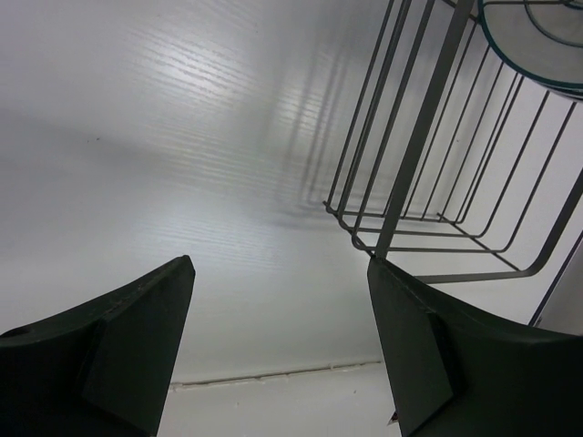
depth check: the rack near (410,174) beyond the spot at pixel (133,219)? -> no
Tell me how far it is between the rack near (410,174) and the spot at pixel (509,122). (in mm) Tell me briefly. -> Close to 297 millimeters.
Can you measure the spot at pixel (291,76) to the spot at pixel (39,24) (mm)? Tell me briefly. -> Around 159 millimeters, point to point.
